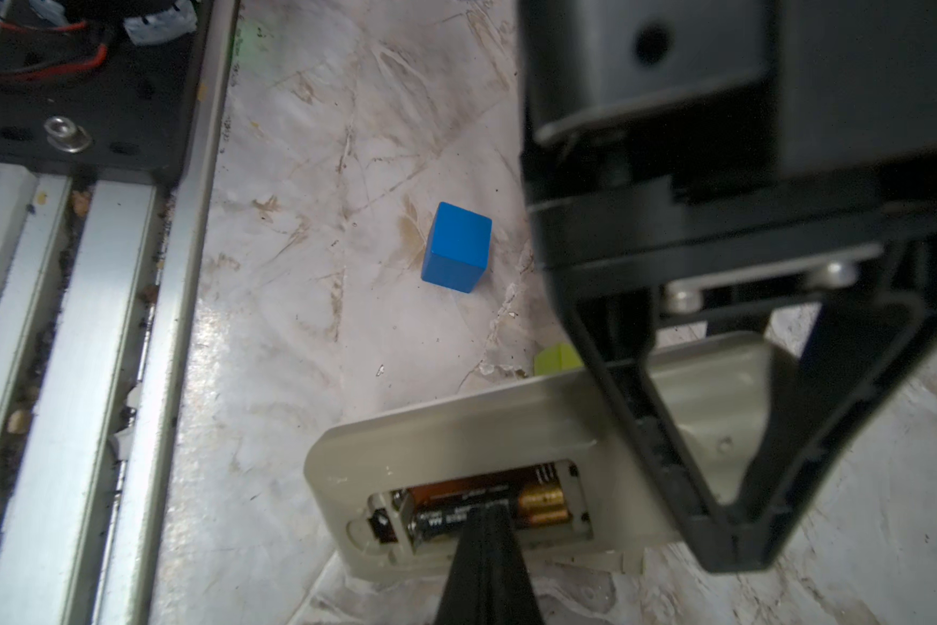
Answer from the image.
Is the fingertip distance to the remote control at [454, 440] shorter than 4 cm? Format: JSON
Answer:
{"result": true}
